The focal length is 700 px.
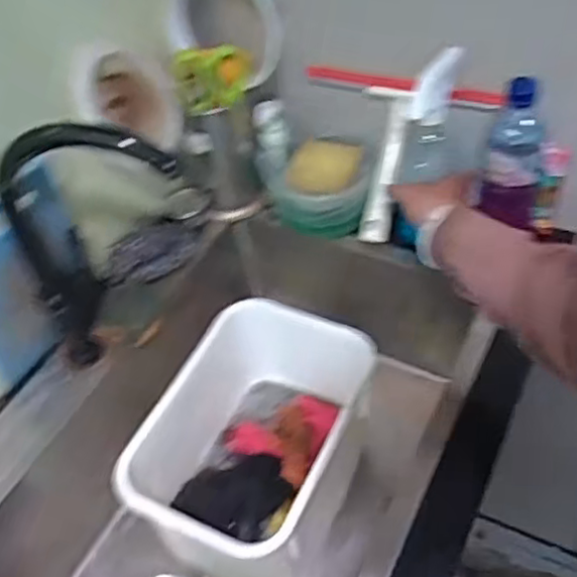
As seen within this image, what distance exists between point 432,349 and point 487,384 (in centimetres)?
17.8

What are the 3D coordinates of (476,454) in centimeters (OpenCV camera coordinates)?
(21.5, 19.0, 79.8)

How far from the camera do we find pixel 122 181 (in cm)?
86.3

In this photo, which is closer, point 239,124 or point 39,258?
point 39,258

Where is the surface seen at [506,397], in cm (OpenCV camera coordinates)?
(24.7, 12.4, 78.8)

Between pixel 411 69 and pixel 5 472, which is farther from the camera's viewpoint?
pixel 411 69

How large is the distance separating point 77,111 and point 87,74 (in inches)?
1.95

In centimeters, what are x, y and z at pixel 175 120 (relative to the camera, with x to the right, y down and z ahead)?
(-13.3, -19.8, 82.4)

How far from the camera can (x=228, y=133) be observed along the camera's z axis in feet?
2.83

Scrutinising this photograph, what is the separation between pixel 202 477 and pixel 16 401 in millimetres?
235

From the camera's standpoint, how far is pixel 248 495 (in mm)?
839

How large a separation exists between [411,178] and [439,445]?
1.054 feet

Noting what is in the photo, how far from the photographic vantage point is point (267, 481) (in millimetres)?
849

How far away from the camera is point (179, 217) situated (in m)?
0.92

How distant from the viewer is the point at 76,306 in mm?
787

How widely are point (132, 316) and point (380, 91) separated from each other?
41.1cm

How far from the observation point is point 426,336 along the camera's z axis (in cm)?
94.9

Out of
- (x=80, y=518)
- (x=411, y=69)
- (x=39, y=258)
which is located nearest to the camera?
(x=39, y=258)

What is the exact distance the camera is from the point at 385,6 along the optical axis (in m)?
0.84

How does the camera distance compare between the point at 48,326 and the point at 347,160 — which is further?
the point at 347,160

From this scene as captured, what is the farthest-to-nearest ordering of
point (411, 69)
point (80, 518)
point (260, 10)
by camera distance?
point (411, 69), point (80, 518), point (260, 10)

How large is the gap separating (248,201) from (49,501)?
44.8cm

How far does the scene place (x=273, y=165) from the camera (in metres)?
0.88
